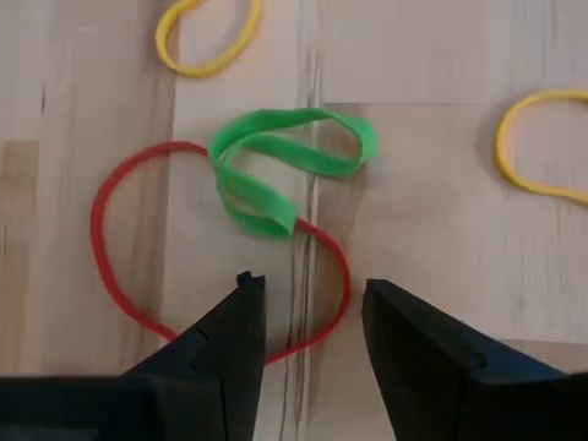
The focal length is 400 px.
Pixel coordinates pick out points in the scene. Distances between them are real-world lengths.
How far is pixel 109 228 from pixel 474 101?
111mm

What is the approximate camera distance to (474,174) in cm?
10.9

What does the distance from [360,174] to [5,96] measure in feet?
0.378

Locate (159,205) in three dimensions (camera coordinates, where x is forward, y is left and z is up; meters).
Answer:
(0.117, 0.040, 0.005)

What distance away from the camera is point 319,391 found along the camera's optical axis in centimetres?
10.9

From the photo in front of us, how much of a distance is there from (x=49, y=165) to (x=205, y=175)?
0.051m

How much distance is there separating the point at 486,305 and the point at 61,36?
0.150 meters

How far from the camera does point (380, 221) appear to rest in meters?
0.111

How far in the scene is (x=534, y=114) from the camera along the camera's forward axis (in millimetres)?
109

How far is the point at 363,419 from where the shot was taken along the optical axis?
0.354 feet

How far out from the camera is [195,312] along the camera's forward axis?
114 mm

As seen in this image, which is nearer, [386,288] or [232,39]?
[386,288]

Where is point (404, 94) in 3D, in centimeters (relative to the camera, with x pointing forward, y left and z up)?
(11.3, -3.1, 3.5)

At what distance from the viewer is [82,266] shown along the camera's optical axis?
118 mm

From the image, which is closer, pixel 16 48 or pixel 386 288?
pixel 386 288

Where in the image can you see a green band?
(287, 159)

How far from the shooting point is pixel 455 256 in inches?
4.27
